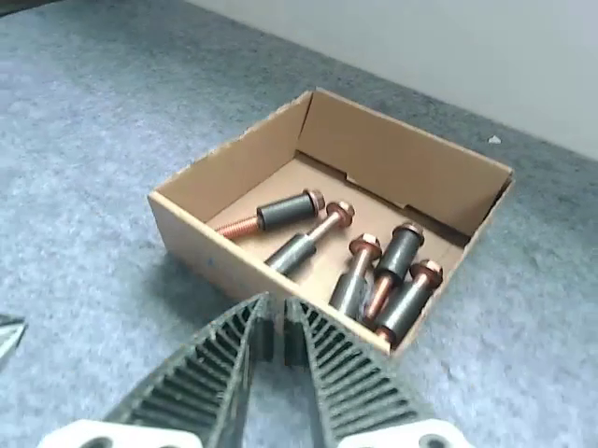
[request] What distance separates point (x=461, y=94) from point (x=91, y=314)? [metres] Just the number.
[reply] 0.350
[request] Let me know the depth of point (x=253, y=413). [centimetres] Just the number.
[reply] 19.9
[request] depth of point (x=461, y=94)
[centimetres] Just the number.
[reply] 39.3
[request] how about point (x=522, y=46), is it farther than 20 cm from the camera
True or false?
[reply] True
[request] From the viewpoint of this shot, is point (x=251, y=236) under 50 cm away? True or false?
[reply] True
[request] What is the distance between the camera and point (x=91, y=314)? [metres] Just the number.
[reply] 0.231
